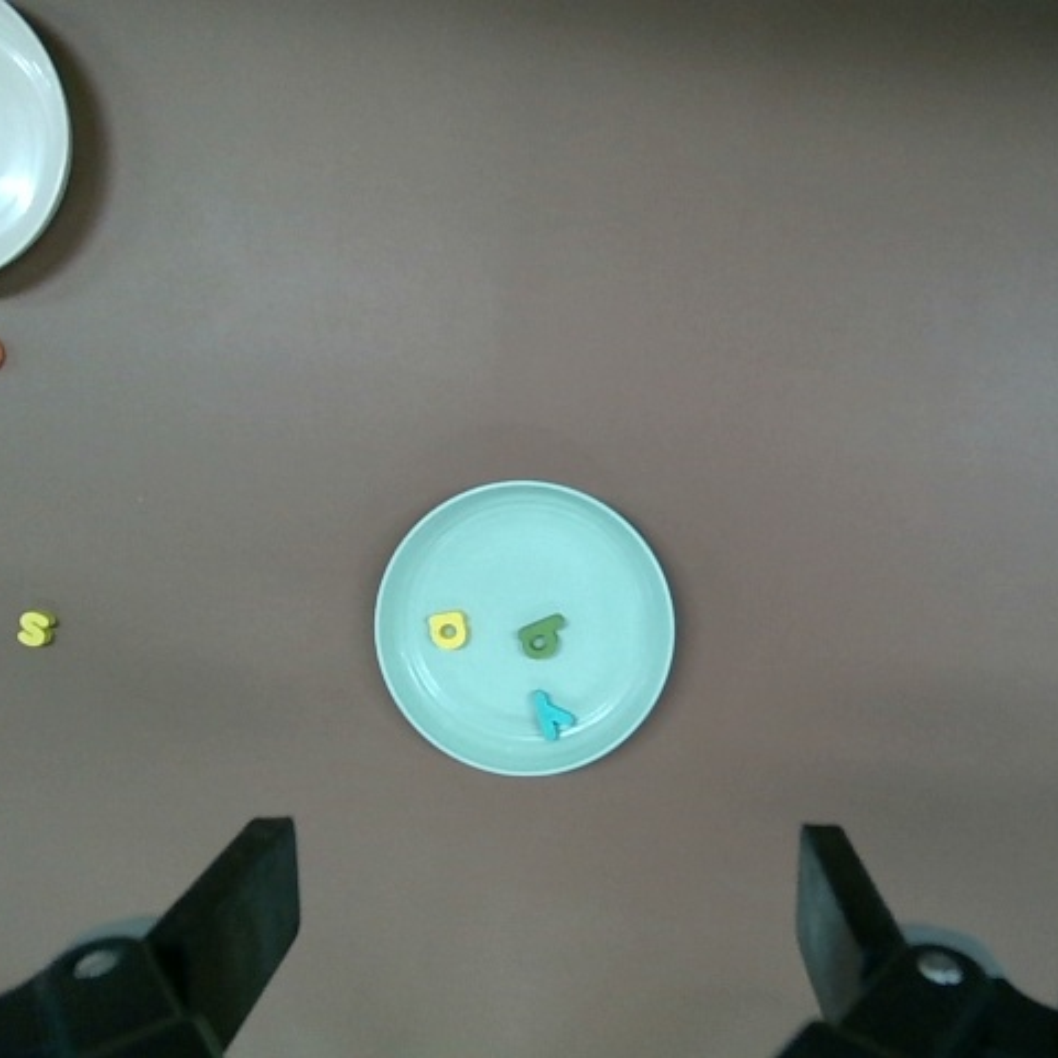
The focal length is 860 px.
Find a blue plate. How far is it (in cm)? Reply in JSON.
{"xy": [525, 616], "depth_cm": 58.3}
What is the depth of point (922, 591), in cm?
57.7
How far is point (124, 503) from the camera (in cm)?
59.0
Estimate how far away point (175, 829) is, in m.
0.613
